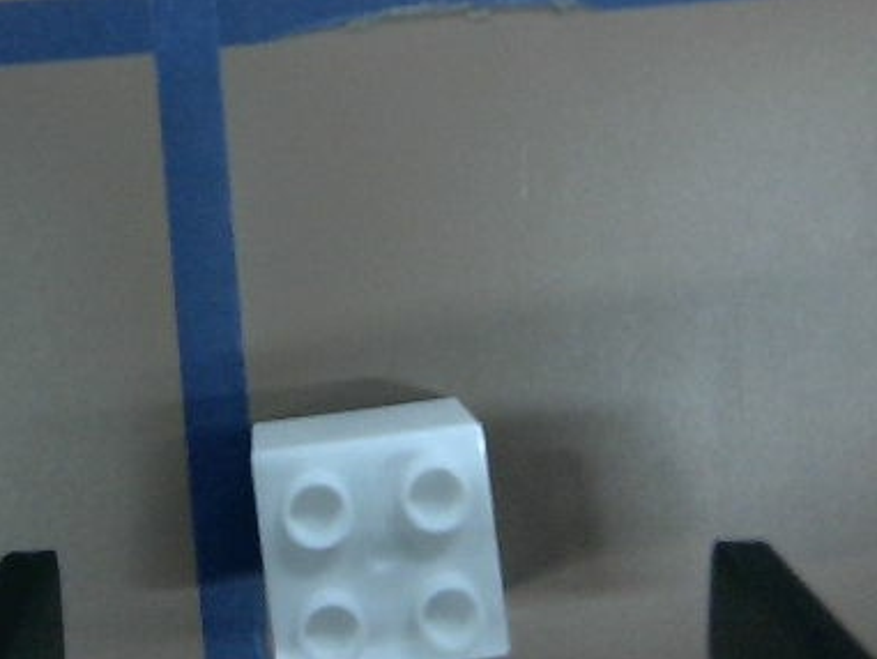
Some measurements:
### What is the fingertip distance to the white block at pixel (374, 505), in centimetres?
1.9 centimetres

